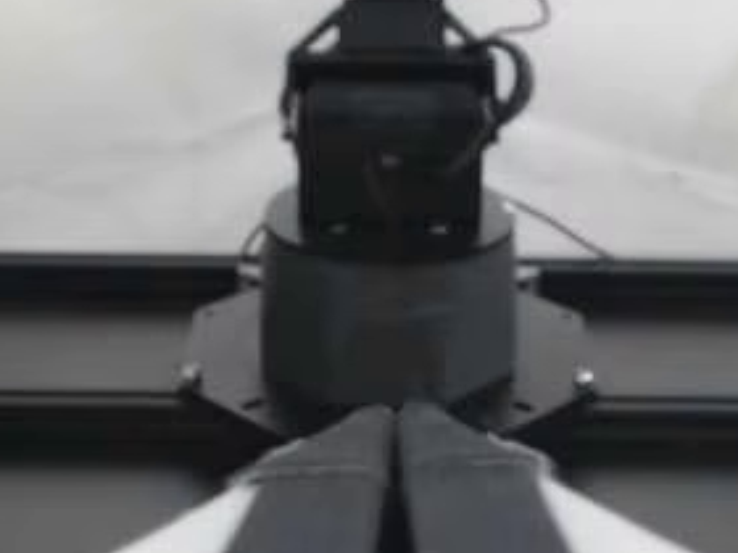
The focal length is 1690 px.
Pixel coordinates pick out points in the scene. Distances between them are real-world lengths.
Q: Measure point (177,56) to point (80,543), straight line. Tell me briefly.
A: I get 31.1 centimeters.
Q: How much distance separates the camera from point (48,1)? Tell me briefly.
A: Somewhere near 86.8 centimeters.
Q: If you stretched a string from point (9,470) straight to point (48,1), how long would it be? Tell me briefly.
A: Estimated: 26.8 centimeters.
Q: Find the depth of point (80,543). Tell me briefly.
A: The camera is 67.0 centimeters from point (80,543).
